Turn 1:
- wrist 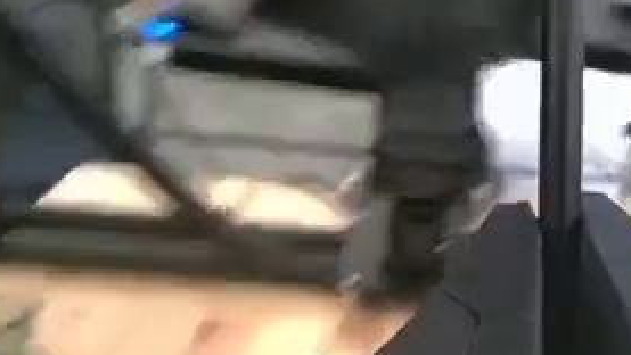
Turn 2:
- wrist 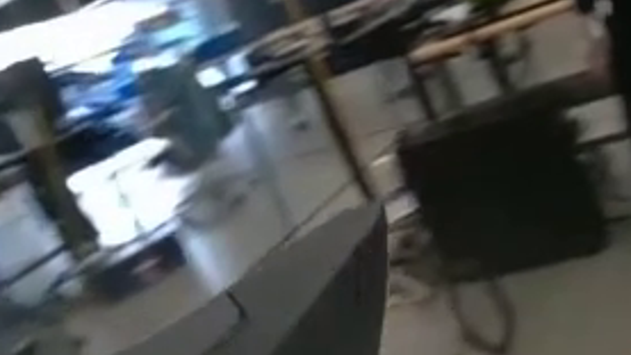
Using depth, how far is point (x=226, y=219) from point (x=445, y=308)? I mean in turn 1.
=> About 59.4 cm
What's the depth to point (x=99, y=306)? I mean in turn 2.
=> About 470.8 cm
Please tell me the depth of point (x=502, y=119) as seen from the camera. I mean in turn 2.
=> About 249.7 cm
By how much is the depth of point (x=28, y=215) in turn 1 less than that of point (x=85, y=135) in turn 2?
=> 462.0 cm
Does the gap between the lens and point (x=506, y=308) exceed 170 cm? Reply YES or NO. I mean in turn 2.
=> YES
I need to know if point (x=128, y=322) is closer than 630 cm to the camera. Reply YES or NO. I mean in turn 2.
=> YES
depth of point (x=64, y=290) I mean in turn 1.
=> About 66.2 cm
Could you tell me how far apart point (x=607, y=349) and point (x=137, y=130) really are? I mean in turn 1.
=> About 59.1 cm
